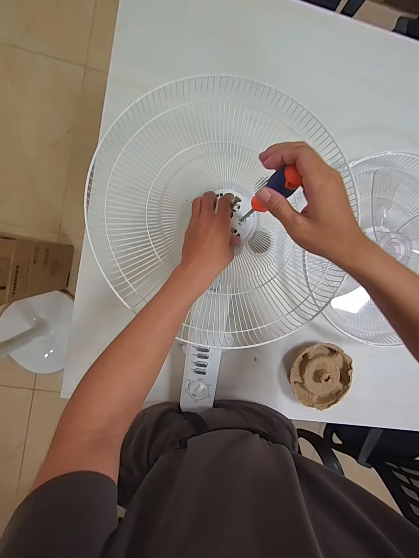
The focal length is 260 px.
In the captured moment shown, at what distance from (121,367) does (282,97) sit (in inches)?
19.44

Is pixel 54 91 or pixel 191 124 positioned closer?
pixel 191 124

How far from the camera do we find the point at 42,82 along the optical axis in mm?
1173

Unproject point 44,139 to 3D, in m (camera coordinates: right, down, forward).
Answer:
(-0.768, -0.648, 1.196)

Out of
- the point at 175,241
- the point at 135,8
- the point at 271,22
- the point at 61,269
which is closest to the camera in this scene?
the point at 175,241

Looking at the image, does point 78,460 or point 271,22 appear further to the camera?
point 271,22

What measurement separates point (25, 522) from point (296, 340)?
1.914 ft

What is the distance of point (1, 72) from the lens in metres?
1.236

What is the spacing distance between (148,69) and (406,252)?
0.758m

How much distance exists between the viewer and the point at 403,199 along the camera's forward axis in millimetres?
668

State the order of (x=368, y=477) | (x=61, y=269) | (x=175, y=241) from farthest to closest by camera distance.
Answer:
(x=61, y=269) → (x=368, y=477) → (x=175, y=241)

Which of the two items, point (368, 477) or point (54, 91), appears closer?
point (368, 477)

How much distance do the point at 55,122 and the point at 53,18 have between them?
0.382 m

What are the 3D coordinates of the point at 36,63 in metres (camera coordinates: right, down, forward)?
(-0.773, -0.960, 1.145)

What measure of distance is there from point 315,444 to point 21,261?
112.8 cm

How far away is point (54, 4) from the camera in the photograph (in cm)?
104.1

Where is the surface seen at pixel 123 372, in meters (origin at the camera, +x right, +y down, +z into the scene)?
(-0.102, 0.110, 0.303)

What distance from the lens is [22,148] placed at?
1192 mm

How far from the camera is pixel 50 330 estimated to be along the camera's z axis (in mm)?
1211

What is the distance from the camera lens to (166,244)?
0.443 meters

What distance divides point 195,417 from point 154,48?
83.1 cm

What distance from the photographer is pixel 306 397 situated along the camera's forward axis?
0.646 metres

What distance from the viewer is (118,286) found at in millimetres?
402
